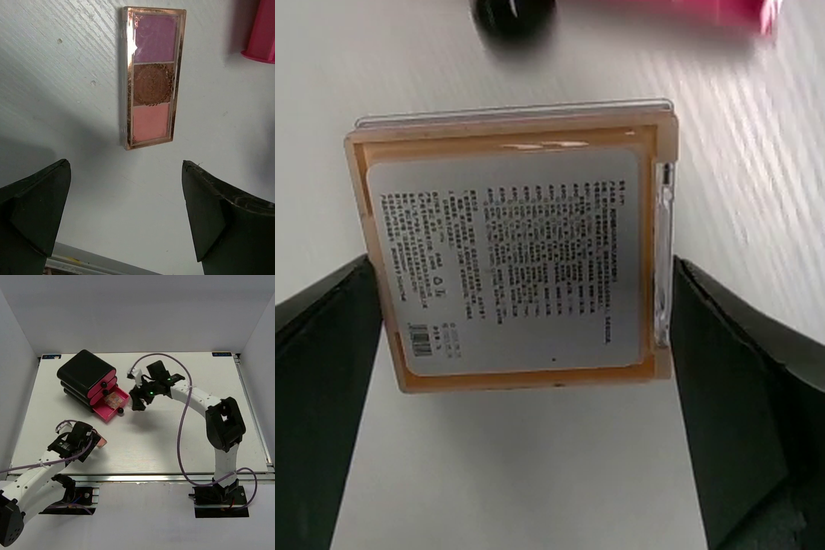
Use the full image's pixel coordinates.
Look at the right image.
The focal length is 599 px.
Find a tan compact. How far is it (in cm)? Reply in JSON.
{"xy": [513, 250], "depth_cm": 14.0}
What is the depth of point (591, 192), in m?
0.13
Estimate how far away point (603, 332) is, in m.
0.15
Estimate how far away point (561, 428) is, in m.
0.25
